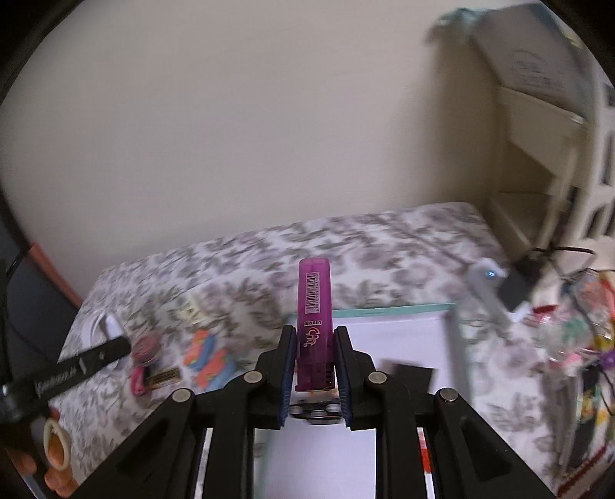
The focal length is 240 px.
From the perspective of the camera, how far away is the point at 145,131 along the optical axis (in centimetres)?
38.2

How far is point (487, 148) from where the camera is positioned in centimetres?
35.6

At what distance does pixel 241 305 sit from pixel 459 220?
0.451 m

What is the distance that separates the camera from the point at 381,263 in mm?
384

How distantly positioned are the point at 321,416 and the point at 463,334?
0.191m

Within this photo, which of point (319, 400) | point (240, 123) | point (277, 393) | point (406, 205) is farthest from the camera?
point (406, 205)

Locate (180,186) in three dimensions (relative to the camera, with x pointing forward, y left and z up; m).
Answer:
(0.487, 0.321, 0.205)

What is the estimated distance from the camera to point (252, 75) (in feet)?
1.032

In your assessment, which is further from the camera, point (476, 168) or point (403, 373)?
point (476, 168)

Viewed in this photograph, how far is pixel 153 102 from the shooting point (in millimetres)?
335

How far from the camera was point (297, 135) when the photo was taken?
0.403 m

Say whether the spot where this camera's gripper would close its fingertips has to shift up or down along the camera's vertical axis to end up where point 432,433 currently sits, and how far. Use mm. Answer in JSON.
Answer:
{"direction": "down", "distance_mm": 16}

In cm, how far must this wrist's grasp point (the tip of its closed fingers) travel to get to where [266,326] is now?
24.4

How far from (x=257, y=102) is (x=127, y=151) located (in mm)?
376

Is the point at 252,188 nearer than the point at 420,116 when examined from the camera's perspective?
No

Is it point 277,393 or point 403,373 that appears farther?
point 403,373

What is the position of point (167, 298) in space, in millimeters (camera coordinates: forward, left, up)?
(463, 326, -63)

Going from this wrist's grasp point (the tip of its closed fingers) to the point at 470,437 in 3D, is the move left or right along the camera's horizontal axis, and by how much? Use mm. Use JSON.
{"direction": "right", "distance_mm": 45}

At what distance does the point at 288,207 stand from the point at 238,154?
164 mm

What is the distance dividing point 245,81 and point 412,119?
32.3 centimetres

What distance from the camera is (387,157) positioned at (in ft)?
1.367

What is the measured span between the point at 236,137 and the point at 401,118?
0.326 metres

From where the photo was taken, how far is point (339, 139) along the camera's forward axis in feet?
1.318

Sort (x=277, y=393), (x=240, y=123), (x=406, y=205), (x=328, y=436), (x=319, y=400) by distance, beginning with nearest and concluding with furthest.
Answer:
(x=277, y=393) → (x=328, y=436) → (x=319, y=400) → (x=240, y=123) → (x=406, y=205)

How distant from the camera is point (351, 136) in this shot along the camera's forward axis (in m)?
0.396

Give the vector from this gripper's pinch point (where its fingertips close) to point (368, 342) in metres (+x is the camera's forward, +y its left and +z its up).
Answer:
(0.168, -0.074, -0.058)

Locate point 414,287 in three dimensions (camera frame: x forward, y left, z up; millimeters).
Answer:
(338, -157, -26)
